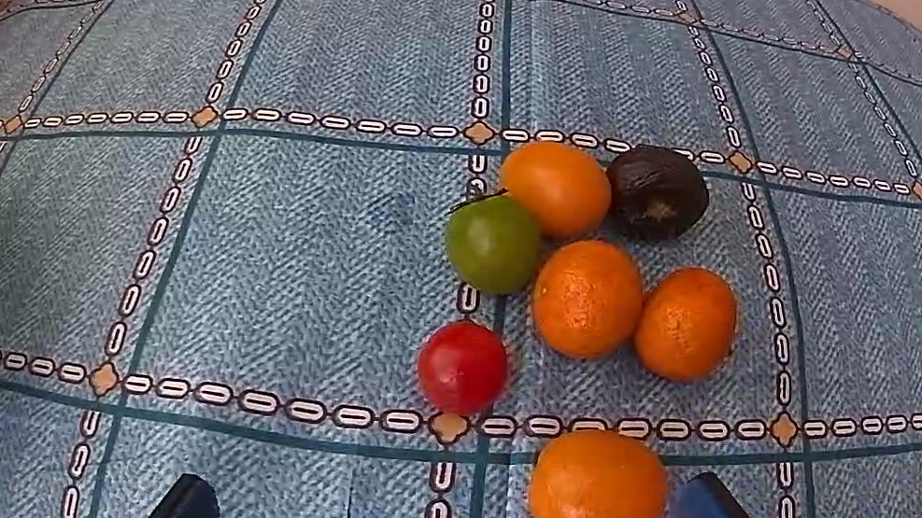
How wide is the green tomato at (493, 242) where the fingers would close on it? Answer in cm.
roughly 3.2 centimetres
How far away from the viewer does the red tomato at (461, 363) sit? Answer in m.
About 0.174 metres.
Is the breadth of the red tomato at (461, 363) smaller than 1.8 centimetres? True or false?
false
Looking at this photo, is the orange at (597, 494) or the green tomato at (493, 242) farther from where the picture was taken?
The farther one is the green tomato.
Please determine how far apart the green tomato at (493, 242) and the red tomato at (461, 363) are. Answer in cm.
Roughly 4.3 centimetres in a straight line.
